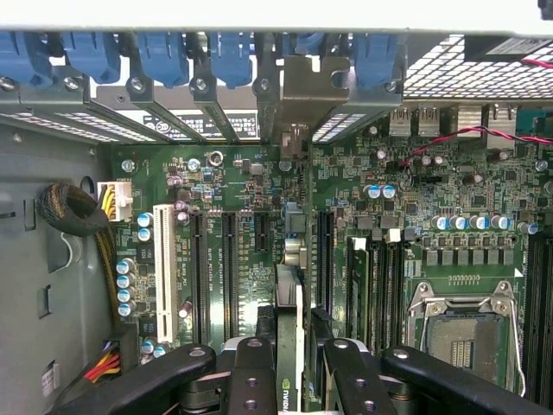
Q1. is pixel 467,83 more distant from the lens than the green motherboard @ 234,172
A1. no

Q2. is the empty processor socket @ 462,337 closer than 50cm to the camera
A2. yes

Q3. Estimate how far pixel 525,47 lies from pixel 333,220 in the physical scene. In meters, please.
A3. approximately 0.147m

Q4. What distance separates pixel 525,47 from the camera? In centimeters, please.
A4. approximately 8.3cm

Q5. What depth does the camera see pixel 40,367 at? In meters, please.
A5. approximately 0.158m

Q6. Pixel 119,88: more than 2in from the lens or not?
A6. yes

